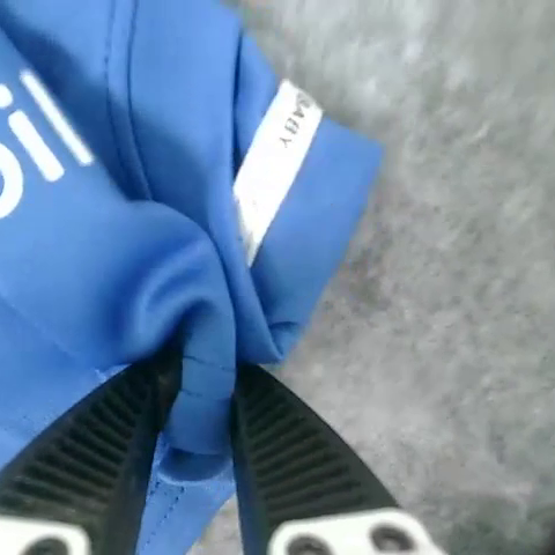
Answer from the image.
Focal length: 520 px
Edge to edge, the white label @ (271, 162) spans 12 mm.
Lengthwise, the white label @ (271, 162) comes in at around 34 mm.
